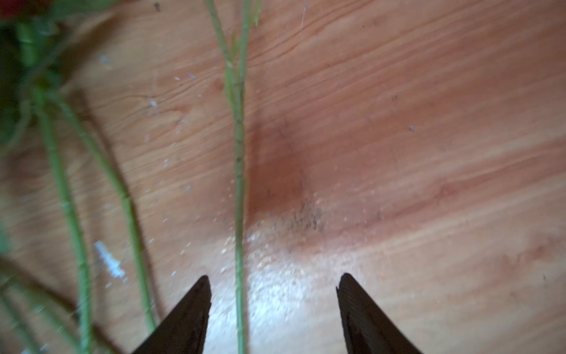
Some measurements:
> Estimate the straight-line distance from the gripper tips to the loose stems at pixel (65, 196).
Around 15.2 cm.
